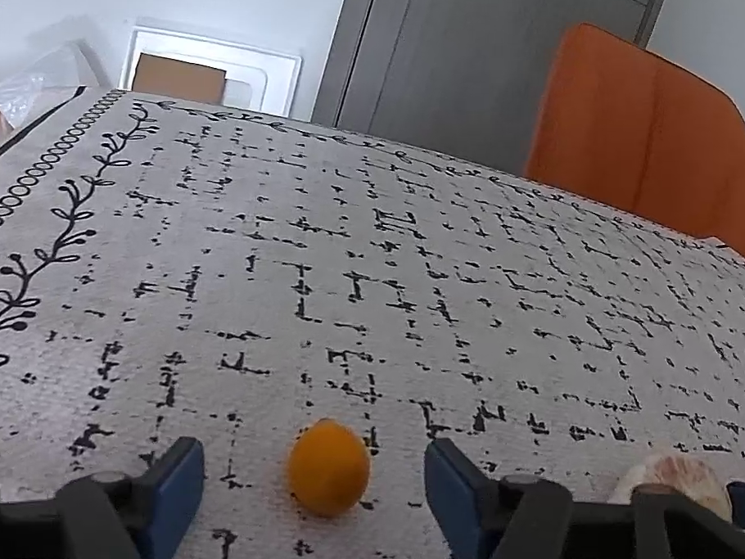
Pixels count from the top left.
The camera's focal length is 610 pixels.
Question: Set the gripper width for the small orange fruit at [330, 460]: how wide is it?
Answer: 1.0 inches.

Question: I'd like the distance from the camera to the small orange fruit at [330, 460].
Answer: 6.4 inches.

